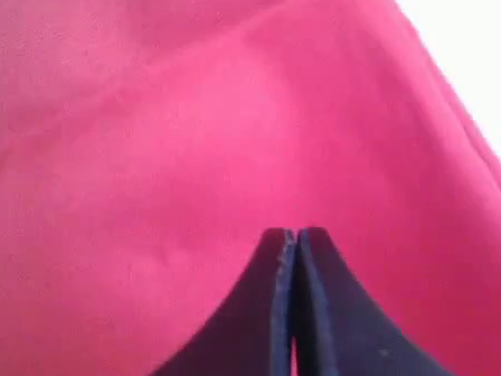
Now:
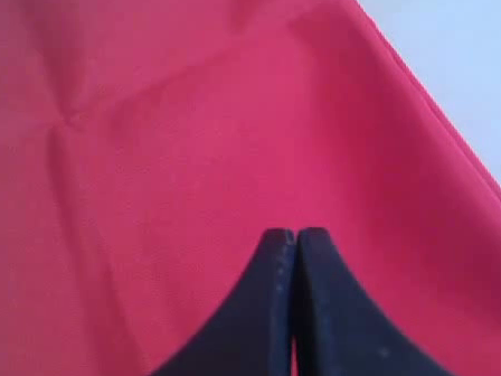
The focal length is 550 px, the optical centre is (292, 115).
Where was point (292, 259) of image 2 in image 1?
on the gripper
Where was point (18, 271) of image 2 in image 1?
out of view
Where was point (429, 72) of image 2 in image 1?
out of view
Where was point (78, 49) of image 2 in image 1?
out of view
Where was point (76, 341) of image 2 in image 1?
out of view
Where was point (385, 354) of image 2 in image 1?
on the gripper
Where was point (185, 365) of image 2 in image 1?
on the gripper
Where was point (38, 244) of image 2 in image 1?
out of view
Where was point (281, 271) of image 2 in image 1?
on the gripper
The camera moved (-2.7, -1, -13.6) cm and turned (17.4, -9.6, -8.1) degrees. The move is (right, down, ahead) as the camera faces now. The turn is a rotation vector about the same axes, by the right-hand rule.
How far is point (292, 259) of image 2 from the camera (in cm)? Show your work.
Match in image 1: it moves with the camera, so can't triangulate
Depth: about 10.1 cm
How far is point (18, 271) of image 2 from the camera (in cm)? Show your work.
Match in image 1: out of view, so can't triangulate
Depth: about 29.5 cm
